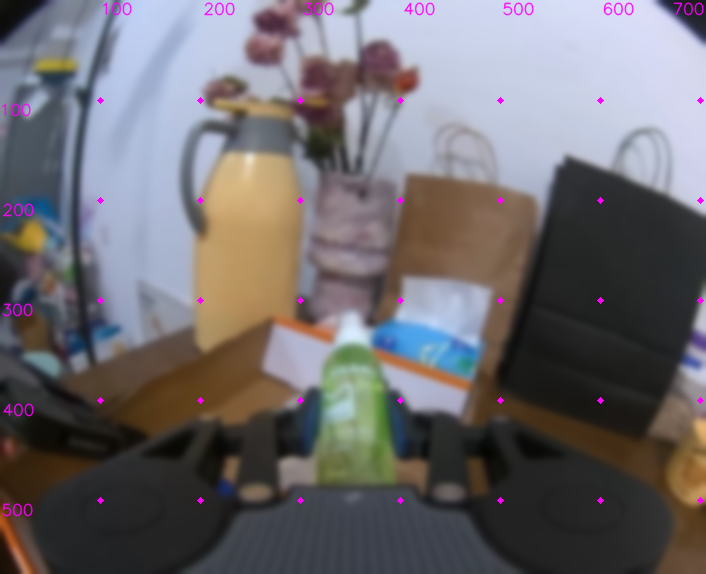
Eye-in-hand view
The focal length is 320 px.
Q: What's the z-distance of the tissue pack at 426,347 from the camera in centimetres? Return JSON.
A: {"answer_cm": 38.1}
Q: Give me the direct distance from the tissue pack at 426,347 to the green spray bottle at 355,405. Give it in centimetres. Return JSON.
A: {"answer_cm": 27.7}
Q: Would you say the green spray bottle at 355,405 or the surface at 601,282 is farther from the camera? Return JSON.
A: {"answer": "surface at 601,282"}
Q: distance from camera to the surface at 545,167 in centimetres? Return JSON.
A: {"answer_cm": 40.4}
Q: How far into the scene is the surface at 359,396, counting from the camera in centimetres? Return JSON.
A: {"answer_cm": 12.1}
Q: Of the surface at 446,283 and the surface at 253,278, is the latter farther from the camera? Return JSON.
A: {"answer": false}
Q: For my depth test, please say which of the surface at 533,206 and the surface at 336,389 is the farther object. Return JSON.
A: {"answer": "surface at 533,206"}
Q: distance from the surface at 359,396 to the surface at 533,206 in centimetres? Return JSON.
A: {"answer_cm": 41.8}
